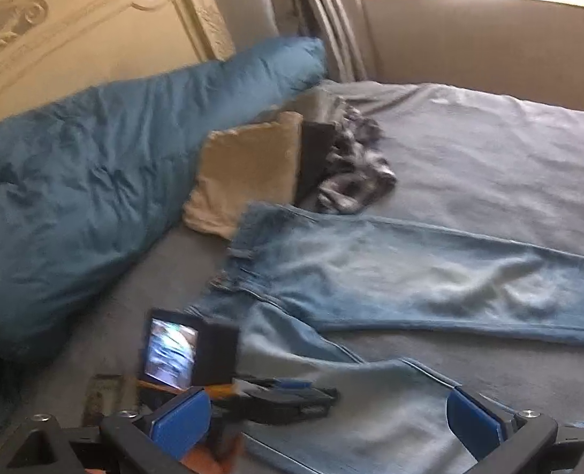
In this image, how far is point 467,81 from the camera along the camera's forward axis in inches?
57.48

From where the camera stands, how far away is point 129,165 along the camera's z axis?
2.702ft

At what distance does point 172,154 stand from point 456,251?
2.040 ft

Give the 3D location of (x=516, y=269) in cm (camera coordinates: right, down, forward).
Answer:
(30.6, 3.6, 48.3)

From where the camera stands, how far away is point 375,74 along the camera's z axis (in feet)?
5.530

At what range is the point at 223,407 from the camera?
10.10 inches

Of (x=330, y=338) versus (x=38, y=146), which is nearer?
(x=330, y=338)

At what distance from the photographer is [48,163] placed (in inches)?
30.28

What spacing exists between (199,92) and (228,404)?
3.041 feet

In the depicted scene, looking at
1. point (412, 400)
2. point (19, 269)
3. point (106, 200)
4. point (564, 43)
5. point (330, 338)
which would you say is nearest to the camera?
point (412, 400)

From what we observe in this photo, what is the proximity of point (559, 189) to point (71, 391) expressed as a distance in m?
0.940

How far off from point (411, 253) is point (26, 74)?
3.848ft

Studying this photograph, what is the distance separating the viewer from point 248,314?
22.84 inches

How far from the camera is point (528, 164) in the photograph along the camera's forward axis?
0.635 metres

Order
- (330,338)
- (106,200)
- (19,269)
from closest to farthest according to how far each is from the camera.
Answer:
(330,338)
(19,269)
(106,200)

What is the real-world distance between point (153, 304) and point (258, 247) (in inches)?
8.79

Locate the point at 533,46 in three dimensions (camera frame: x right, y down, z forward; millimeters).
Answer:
(871, -761, 1177)

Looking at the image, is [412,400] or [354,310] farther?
[354,310]

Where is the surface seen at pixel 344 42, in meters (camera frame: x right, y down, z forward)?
(0.201, -0.833, 1.543)

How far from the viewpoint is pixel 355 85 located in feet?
3.535

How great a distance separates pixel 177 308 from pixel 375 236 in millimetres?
353

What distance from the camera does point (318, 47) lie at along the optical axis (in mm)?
1216

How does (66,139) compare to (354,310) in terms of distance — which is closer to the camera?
(354,310)
